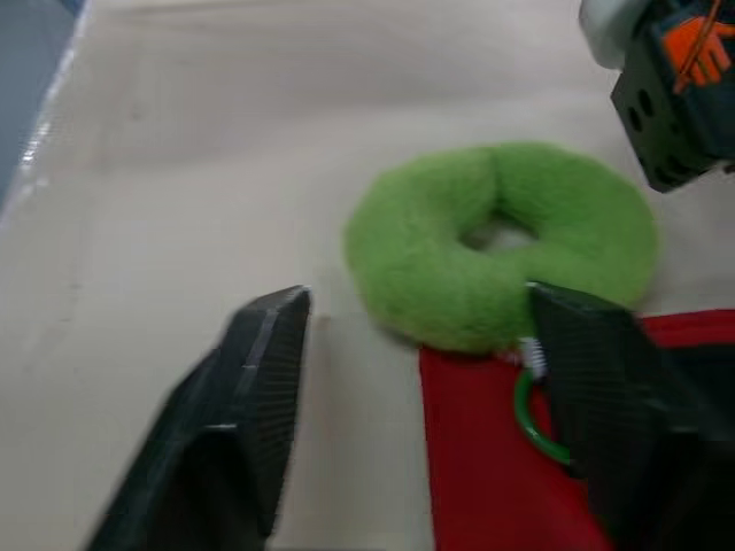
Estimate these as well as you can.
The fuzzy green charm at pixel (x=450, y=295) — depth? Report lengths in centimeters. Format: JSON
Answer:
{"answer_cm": 9.7}
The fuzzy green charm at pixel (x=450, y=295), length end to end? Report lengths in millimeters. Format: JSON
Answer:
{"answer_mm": 75}
